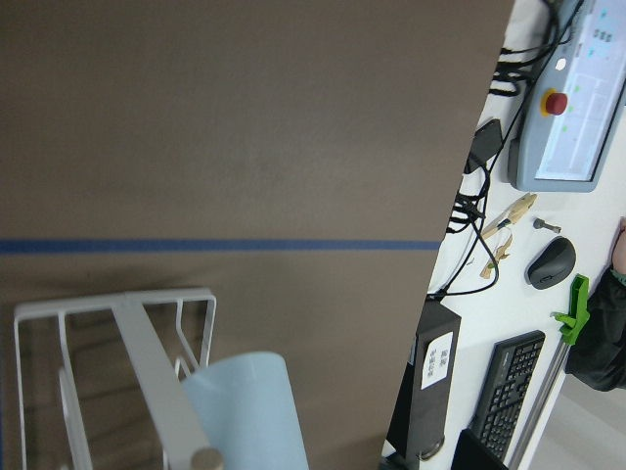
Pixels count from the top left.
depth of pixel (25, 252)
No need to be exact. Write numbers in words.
Eleven inches

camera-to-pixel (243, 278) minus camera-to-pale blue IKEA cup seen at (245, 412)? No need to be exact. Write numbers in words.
Four inches

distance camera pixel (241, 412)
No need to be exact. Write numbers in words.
Ten inches

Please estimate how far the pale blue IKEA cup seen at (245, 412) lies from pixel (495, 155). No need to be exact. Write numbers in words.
Twenty-one inches

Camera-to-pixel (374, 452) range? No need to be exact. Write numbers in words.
Twenty-two inches

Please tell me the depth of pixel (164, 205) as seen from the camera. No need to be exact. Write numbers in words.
Twelve inches

